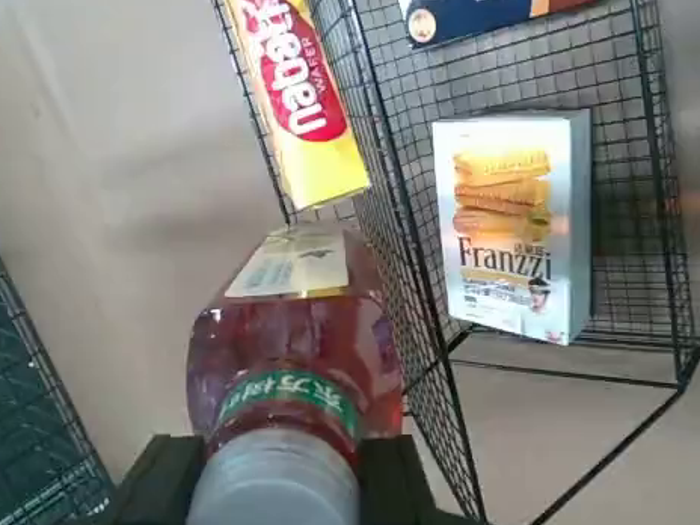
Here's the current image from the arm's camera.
Between the Franzzi box at pixel (510,222) and the yellow wafer pack at pixel (281,47), the more distant from the lens is the Franzzi box.
Comparing the spot at (91,39) and the spot at (337,515), the smaller distance from the camera belongs to the spot at (337,515).
Between the spot at (415,112) and the spot at (305,125), the one closer to the camera is the spot at (305,125).
The distance of the Franzzi box at pixel (510,222) from the yellow wafer pack at pixel (281,47) is about 8.7 inches.
The distance between the lens and the spot at (494,427) is 21.9 inches.
The range from the camera to the spot at (482,163) is 15.9 inches.
The camera is separated from the spot at (596,198) by 16.2 inches.
